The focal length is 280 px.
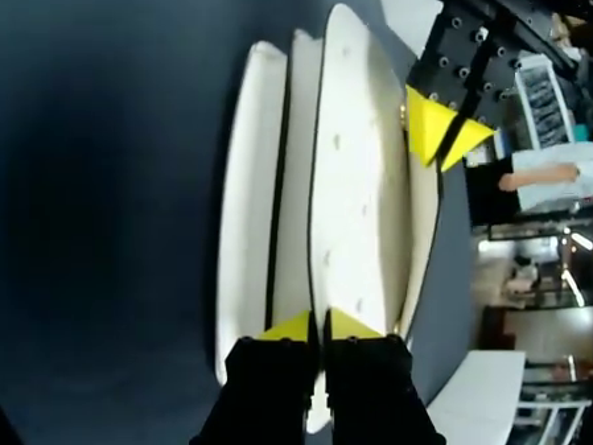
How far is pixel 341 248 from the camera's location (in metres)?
0.120

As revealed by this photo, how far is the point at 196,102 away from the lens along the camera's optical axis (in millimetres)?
137

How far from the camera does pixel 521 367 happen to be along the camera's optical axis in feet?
1.212

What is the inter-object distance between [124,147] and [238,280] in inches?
3.44

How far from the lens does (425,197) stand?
6.10 inches

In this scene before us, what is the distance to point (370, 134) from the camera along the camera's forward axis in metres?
0.140

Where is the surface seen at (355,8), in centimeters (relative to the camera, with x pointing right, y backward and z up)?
(6.9, -26.8, 26.4)

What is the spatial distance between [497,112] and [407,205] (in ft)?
0.276

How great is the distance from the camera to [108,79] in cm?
10.2

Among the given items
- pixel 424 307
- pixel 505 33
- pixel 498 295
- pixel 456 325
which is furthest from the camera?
pixel 498 295

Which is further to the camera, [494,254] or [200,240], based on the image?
[494,254]

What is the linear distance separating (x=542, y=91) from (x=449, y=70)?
2640 mm

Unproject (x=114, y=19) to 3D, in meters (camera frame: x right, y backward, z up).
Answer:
(-0.103, -0.098, 0.107)

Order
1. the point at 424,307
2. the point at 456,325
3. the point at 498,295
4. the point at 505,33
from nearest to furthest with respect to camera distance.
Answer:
the point at 505,33
the point at 424,307
the point at 456,325
the point at 498,295

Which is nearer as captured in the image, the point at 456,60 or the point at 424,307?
the point at 456,60

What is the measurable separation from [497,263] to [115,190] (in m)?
4.057

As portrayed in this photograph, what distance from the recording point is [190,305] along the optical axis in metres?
0.131

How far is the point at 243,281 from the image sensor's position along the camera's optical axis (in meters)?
0.143

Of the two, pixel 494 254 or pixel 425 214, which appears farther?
pixel 494 254

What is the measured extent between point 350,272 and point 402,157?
9.1 centimetres

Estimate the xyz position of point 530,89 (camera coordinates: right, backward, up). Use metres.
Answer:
(2.006, -1.586, 1.132)

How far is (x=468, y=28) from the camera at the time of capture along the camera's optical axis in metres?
0.095

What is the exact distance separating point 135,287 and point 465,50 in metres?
0.197
